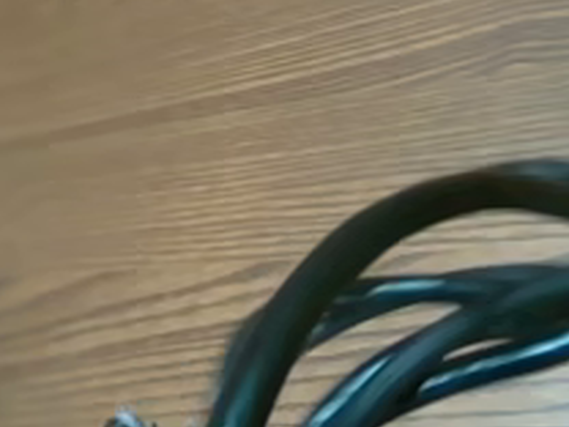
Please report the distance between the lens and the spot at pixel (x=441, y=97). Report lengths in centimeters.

40.4 centimeters.

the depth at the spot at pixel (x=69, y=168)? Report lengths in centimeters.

51.7 centimeters.

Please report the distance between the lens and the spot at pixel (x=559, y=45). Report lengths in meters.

0.382 meters.

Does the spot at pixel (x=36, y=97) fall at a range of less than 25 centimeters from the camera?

No.

